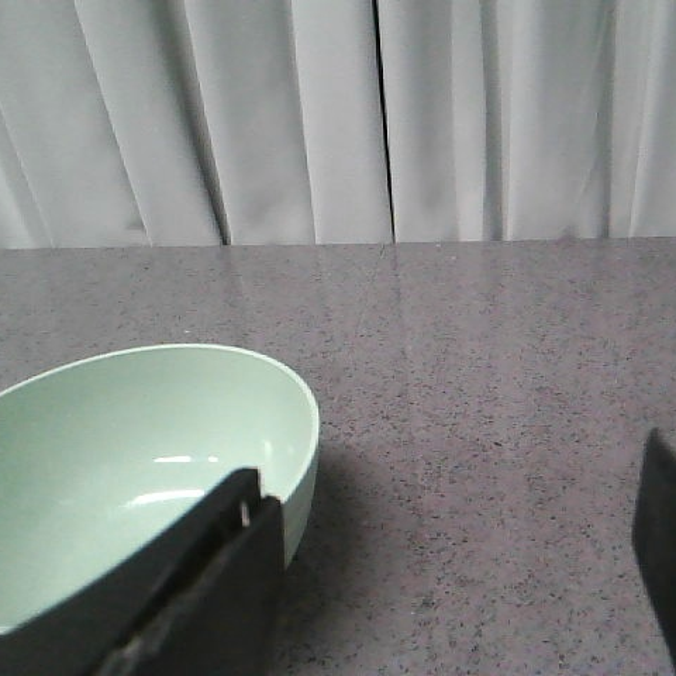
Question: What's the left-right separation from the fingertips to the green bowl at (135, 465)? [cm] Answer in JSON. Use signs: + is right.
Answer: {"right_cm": -19.1}

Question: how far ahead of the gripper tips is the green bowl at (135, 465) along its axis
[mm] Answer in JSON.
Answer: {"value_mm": 268}

